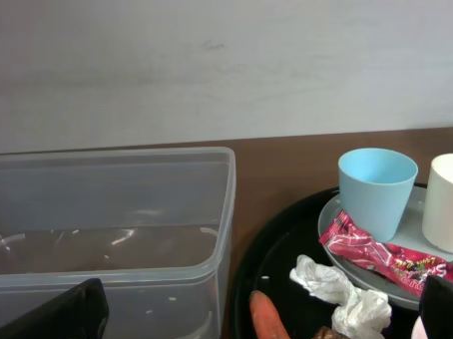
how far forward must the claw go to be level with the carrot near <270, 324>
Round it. Still 10 cm.
